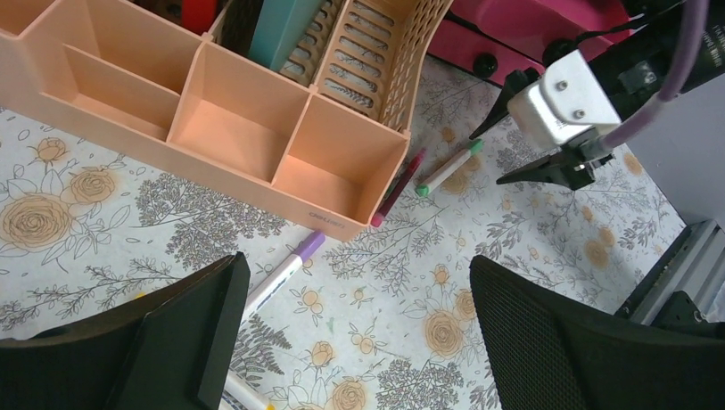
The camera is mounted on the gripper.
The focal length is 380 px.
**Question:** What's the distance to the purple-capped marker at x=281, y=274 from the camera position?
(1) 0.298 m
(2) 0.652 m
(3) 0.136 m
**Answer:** (1)

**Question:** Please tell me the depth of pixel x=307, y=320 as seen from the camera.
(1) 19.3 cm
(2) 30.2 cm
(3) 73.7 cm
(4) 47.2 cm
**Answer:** (2)

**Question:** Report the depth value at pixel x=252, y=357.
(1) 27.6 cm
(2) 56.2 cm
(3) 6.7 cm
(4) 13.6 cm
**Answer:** (1)

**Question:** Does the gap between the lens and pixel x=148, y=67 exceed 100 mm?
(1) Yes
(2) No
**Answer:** (1)

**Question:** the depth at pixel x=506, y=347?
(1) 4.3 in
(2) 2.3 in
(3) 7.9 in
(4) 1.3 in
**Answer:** (1)

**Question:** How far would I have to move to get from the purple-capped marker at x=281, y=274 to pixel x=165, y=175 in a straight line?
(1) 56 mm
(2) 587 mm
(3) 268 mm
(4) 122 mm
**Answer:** (4)

